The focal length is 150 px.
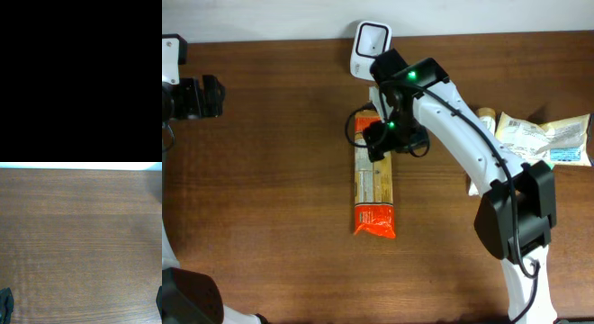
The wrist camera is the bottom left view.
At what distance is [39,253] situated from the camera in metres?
0.371

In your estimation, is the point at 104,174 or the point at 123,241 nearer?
the point at 123,241

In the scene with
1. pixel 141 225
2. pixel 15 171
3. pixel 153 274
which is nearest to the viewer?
pixel 153 274

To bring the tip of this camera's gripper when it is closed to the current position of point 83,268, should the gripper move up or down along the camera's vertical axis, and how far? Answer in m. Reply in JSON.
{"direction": "down", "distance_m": 0.030}

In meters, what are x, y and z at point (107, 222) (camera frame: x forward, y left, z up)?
(0.400, -0.073, 0.057)

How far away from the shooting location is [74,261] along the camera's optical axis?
1.211 ft

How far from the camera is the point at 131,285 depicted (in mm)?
359

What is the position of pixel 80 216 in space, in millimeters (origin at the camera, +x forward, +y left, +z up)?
(401, 0, 73)

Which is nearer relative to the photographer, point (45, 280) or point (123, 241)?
point (45, 280)

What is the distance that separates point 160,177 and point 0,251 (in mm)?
509

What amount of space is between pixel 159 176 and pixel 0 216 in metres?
0.482

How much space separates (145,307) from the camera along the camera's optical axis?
1.137ft

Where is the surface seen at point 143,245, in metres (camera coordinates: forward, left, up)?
(0.386, -0.166, -0.008)

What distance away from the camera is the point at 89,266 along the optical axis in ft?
1.204

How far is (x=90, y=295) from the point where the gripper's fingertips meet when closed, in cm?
27.1

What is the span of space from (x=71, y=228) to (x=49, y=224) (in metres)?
0.059

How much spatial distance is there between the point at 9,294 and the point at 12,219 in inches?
13.40

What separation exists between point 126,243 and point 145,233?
0.063 m

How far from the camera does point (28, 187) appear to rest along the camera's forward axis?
417 millimetres

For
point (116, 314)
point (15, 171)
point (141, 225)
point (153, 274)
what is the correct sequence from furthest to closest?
1. point (15, 171)
2. point (141, 225)
3. point (153, 274)
4. point (116, 314)

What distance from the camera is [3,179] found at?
0.421 m

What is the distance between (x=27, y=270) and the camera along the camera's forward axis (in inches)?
14.15

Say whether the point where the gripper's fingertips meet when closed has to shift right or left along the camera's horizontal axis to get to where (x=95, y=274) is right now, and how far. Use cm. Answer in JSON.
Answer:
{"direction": "right", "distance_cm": 3.4}

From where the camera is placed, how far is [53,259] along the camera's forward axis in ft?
1.207

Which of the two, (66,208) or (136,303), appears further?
(66,208)

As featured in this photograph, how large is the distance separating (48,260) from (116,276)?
174 millimetres

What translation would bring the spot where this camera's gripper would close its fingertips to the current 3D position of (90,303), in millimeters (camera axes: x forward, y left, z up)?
(249, -21, -111)
